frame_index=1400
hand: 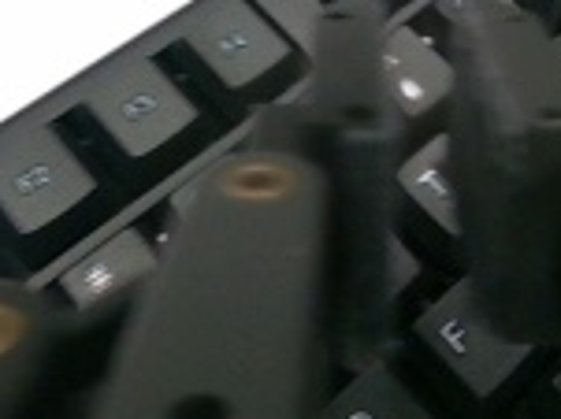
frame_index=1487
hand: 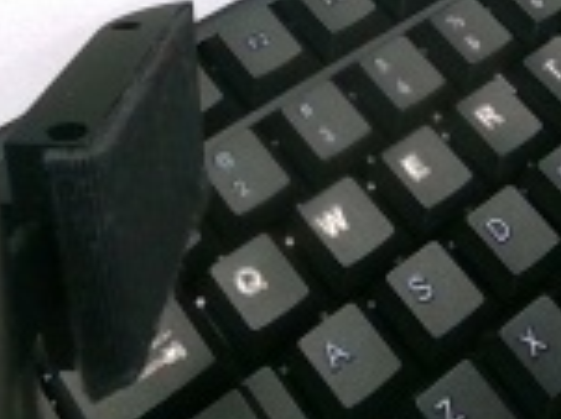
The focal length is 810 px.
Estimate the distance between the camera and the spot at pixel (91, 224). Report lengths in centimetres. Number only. 7.9
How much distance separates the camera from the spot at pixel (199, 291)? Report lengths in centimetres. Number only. 14.3
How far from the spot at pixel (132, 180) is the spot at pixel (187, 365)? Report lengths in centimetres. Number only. 5.6
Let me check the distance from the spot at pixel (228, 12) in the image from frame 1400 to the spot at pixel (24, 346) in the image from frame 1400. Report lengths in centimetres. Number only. 8.5
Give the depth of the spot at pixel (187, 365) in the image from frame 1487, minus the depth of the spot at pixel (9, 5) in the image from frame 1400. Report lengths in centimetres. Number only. -2.6
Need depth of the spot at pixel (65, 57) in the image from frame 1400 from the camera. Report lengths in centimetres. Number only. 15.6
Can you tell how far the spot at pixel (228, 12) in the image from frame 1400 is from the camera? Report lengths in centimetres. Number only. 13.6
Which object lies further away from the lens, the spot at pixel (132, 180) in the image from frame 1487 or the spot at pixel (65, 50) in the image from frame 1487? spot at pixel (65, 50) in the image from frame 1487
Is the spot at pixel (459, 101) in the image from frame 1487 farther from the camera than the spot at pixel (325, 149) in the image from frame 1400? yes
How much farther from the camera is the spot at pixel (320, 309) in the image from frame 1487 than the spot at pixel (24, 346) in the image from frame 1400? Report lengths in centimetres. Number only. 7.9
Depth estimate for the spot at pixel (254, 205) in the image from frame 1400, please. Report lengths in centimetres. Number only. 7.5
